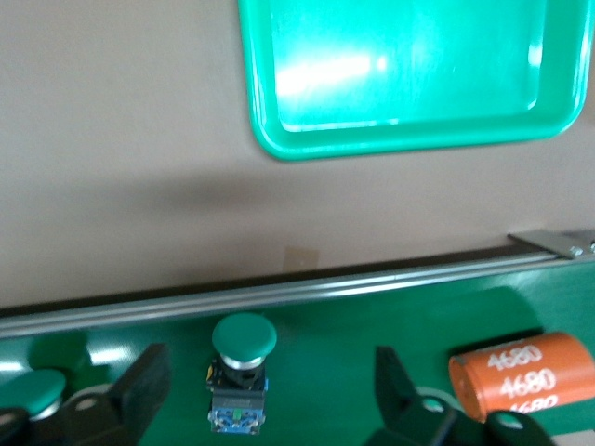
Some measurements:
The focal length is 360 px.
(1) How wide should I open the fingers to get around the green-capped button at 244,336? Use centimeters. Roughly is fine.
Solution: 4 centimeters
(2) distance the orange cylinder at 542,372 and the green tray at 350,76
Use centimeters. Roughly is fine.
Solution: 25 centimeters
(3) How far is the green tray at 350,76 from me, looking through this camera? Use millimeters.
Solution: 274 millimeters
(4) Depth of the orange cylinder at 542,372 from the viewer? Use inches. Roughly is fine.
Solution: 10 inches
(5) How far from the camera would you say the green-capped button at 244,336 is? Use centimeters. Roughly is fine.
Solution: 23 centimeters
